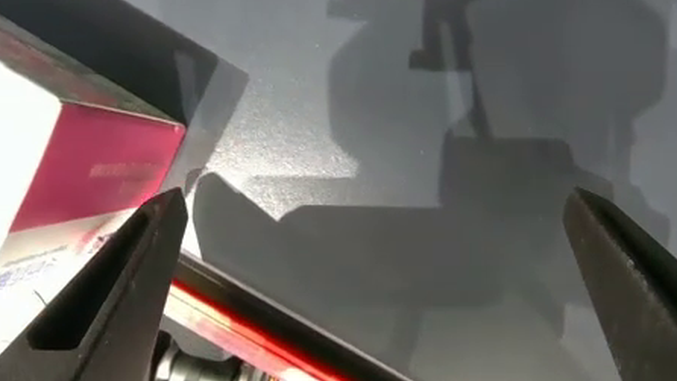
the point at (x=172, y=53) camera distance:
5.6 inches
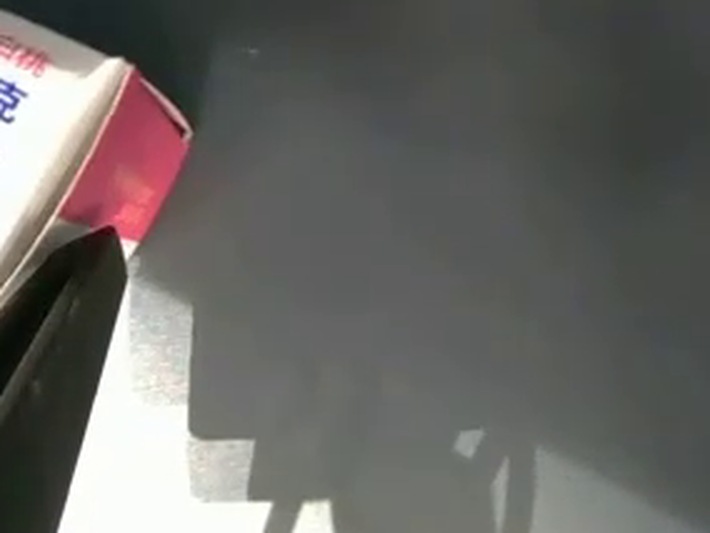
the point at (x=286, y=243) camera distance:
7.0 inches
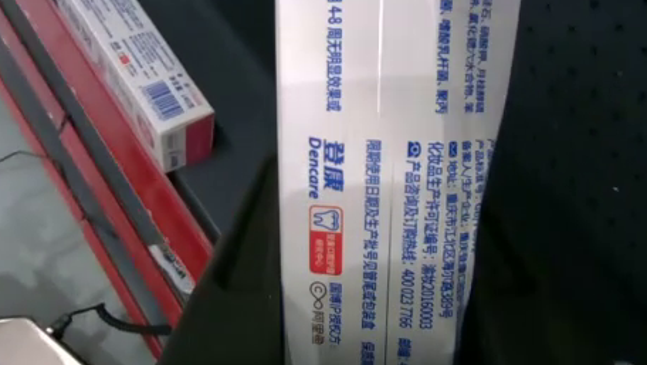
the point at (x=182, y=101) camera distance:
13.4 inches
